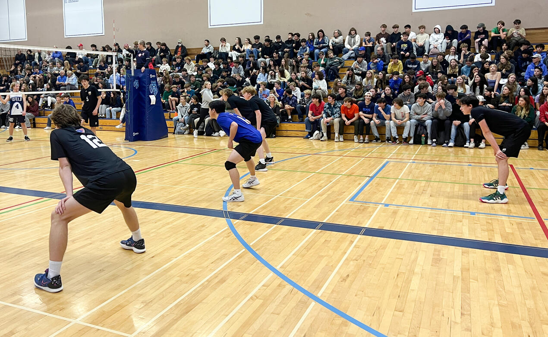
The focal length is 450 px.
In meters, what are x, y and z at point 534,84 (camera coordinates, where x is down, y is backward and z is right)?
(-2.28, -12.20, 7.04)

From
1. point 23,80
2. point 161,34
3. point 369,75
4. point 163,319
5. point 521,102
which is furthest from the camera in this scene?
point 161,34

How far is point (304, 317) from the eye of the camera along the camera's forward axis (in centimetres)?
317

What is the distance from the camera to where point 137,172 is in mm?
8461

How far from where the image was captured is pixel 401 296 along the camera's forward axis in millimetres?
3479

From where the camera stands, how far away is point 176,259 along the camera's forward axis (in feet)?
14.0

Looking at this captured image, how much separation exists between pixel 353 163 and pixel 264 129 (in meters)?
2.11

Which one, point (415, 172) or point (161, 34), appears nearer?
point (415, 172)

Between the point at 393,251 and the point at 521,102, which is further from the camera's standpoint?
the point at 521,102

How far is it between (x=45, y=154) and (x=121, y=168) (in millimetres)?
8282

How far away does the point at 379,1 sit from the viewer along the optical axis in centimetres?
1841

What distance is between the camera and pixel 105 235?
4.95 meters

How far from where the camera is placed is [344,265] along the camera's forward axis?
161 inches

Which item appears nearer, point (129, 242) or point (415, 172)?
point (129, 242)

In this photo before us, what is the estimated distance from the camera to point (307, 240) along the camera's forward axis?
4.76 metres

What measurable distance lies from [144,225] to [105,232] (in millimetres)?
440

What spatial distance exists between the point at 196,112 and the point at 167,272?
458 inches

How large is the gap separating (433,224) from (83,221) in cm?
413

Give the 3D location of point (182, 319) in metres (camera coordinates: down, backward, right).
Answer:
(1.05, -3.17, -0.64)

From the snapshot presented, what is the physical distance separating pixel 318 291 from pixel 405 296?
669mm

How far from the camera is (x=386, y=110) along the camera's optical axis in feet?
42.1

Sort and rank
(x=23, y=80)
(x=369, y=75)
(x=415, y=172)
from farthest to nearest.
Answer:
1. (x=23, y=80)
2. (x=369, y=75)
3. (x=415, y=172)

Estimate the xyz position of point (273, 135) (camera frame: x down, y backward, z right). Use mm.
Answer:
(-1047, -14344, -21)
